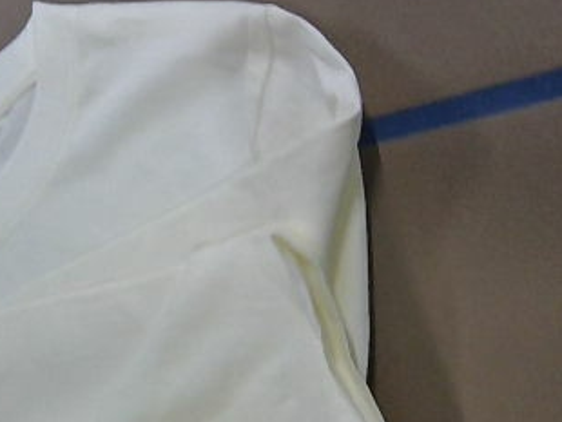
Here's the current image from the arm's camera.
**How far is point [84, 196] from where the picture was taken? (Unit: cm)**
about 38.1 centimeters

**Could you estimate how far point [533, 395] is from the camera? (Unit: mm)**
about 293 millimeters

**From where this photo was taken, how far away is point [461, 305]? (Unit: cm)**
about 30.4 centimeters

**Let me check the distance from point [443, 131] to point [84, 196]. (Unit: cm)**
about 16.8 centimeters

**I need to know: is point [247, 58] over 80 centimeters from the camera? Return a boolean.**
false

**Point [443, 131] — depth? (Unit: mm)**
about 307 millimeters

